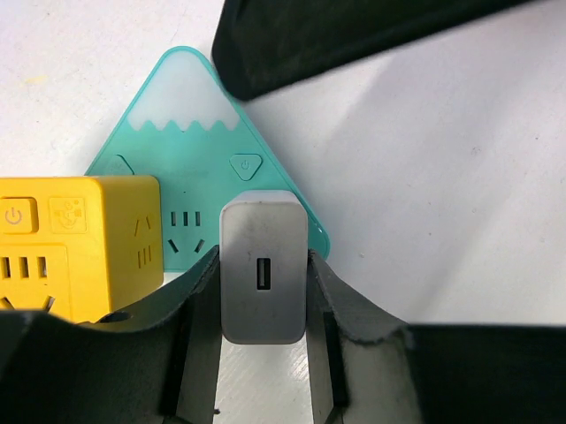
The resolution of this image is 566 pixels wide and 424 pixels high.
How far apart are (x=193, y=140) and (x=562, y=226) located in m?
0.228

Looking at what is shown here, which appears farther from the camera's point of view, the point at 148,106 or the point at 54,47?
the point at 54,47

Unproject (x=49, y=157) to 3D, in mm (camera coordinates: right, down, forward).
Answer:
(-145, -35, 214)

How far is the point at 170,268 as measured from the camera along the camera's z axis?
17.8cm

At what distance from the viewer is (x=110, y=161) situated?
6.82 inches

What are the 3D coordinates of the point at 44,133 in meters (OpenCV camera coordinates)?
(-0.150, -0.051, 0.216)

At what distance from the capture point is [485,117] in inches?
8.71

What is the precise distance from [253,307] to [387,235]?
0.383 feet

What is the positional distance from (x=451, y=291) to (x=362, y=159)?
9.8cm

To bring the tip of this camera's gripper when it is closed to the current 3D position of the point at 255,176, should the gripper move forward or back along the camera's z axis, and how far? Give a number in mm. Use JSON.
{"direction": "forward", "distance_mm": 25}

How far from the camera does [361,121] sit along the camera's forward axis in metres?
0.220

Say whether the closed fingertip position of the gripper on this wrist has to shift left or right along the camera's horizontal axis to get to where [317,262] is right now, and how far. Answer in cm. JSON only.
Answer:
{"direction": "right", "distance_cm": 1.8}

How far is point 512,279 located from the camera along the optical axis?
0.690ft

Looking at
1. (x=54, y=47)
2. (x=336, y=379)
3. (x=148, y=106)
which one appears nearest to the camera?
(x=336, y=379)

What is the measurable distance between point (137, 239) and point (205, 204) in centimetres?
4.1

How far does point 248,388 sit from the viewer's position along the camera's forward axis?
20.1 centimetres

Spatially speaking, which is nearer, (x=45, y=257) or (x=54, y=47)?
(x=45, y=257)

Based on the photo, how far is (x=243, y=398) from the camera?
7.88 inches

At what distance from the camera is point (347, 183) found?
0.215 meters

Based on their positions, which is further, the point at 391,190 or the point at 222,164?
the point at 391,190

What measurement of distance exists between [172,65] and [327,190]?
11.1 cm

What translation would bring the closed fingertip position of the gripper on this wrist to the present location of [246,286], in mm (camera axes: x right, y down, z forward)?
(-7, 8, -24)

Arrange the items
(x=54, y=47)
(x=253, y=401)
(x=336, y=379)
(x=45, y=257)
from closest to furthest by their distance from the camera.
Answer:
(x=336, y=379), (x=45, y=257), (x=253, y=401), (x=54, y=47)

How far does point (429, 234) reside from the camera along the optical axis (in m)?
0.213

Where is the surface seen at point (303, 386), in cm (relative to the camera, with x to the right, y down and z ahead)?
(1.3, 10.1, 20.1)

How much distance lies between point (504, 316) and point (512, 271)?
0.028 meters

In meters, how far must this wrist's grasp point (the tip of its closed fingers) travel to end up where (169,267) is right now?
0.060
